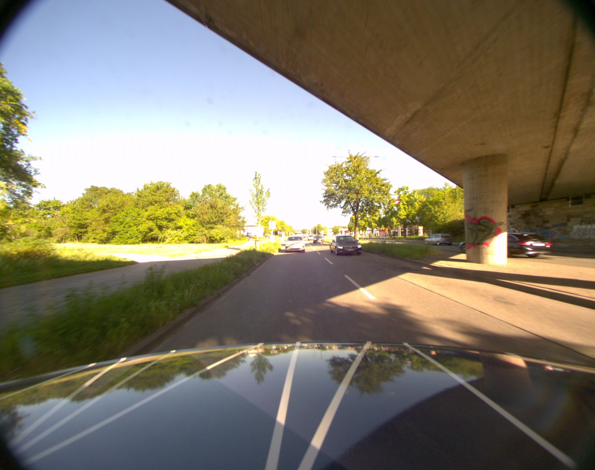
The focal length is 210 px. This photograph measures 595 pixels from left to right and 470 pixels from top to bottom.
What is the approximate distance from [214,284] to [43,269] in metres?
6.84

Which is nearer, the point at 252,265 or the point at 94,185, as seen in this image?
the point at 252,265

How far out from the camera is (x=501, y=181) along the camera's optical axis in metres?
8.01

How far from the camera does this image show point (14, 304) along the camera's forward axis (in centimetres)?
493

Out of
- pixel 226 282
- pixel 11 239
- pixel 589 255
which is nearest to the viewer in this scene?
pixel 226 282

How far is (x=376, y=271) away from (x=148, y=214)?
122 ft

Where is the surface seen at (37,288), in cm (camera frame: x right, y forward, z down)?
(-785, 628, 153)

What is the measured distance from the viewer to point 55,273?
24.8 ft

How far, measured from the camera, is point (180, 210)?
3581 cm

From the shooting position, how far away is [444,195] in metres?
36.7

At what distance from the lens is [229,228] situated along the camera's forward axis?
36036 millimetres

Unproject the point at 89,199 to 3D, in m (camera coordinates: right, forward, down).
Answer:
(-42.05, 42.08, -7.57)

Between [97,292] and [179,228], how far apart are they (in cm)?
3216

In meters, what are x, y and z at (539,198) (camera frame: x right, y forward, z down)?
(21.79, 18.90, -3.54)

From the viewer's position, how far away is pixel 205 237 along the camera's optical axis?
33.1m

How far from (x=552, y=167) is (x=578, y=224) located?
1370 cm

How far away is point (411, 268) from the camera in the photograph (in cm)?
938

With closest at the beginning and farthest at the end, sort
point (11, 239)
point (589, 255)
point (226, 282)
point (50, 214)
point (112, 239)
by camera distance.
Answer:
point (226, 282), point (11, 239), point (589, 255), point (112, 239), point (50, 214)

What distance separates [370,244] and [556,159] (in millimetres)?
12868

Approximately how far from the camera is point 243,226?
4762 centimetres

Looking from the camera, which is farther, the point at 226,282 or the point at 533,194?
the point at 533,194

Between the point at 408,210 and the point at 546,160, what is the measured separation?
48.9m

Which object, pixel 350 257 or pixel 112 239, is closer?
pixel 350 257
